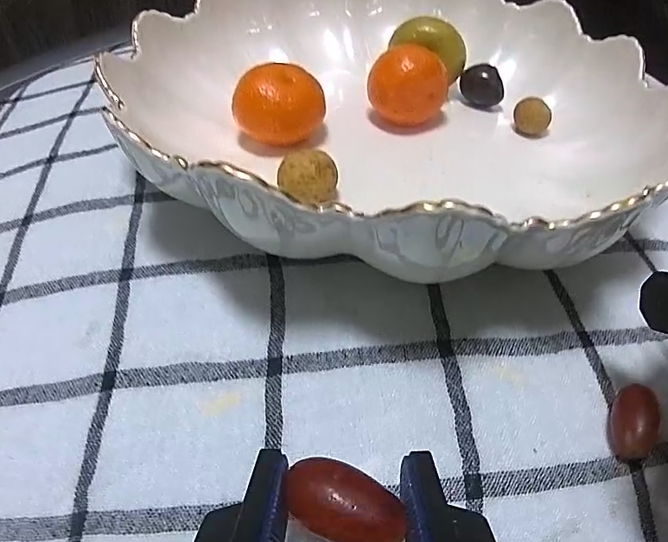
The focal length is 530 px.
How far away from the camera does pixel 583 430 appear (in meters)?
0.16

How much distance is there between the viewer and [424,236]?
0.14 meters

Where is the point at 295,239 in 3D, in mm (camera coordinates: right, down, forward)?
(-12, -10, 167)

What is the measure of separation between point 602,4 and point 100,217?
60.6 cm

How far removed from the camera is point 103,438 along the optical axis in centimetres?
15.7

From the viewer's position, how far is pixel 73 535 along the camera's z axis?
132 mm

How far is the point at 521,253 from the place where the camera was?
0.546ft

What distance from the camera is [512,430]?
16.3cm

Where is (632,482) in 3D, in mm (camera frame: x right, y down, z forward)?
(100, 68, 146)

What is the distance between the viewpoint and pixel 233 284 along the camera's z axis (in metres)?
0.21

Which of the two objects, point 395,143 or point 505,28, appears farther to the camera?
point 505,28

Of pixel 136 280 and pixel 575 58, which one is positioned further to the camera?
pixel 575 58

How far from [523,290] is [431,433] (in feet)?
0.26

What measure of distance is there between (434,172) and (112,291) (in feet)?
0.52

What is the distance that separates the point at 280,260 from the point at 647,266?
171 millimetres

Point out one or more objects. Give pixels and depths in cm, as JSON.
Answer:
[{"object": "checked cloth", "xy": [48, 393], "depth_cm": 16.8}, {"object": "oblong red grape tomato", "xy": [346, 515], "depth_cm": 10.3}]

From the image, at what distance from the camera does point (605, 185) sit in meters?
0.23
